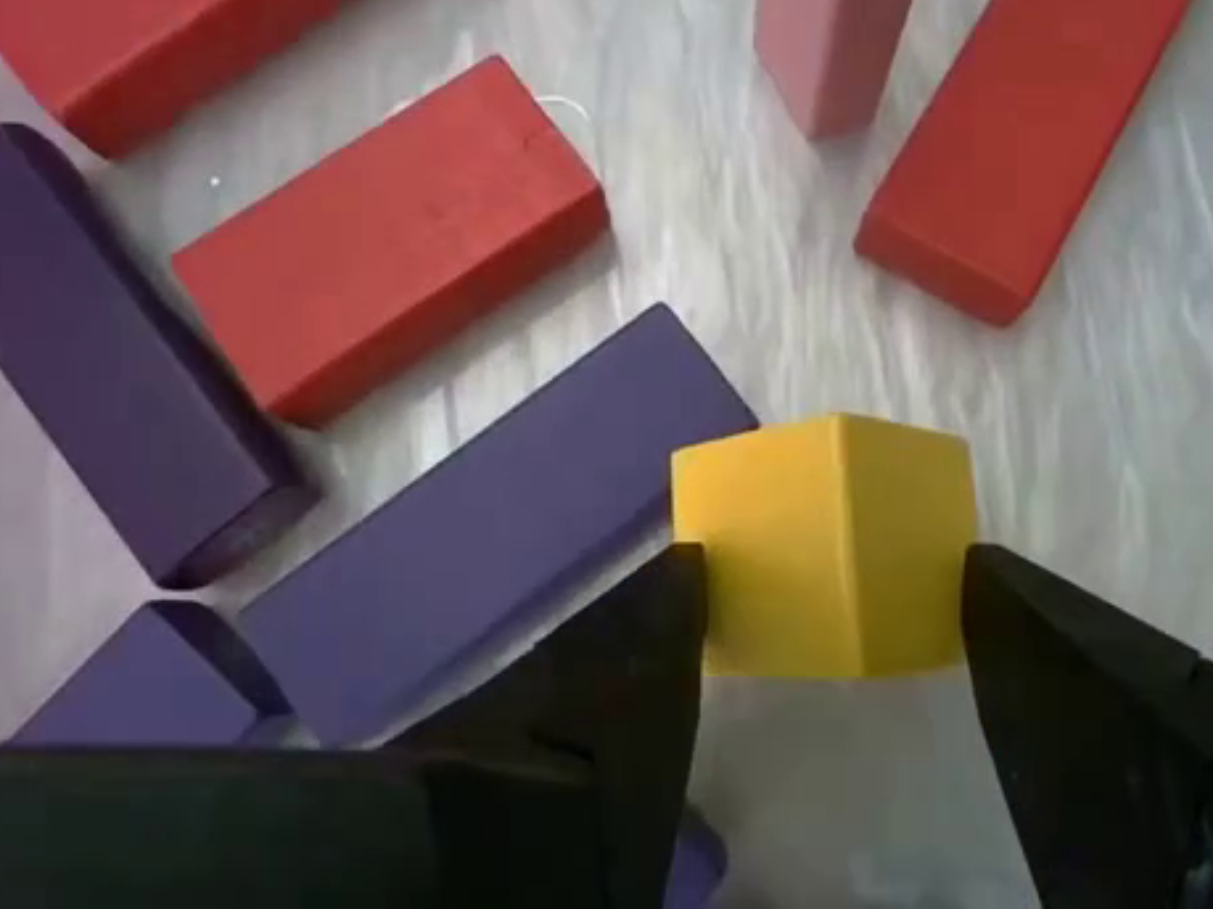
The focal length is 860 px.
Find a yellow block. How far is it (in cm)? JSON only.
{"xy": [823, 503], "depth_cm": 9.4}
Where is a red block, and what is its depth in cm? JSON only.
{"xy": [994, 173], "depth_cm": 12.1}
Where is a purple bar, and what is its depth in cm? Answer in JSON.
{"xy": [173, 447], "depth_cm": 10.8}
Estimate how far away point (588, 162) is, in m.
0.131
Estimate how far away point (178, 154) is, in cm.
13.0
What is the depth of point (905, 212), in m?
0.121
